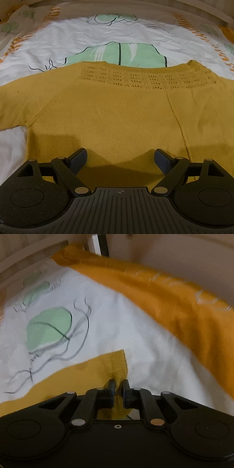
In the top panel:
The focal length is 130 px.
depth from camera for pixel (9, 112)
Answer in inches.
~6.5 in

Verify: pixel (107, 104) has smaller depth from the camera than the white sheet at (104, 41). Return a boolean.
true

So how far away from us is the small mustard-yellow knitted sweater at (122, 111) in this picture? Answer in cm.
~17.6 cm

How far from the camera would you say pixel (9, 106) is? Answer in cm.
~17.3 cm

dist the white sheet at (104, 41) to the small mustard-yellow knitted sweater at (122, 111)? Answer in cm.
~26.8 cm

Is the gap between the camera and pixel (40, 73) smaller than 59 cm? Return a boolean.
true

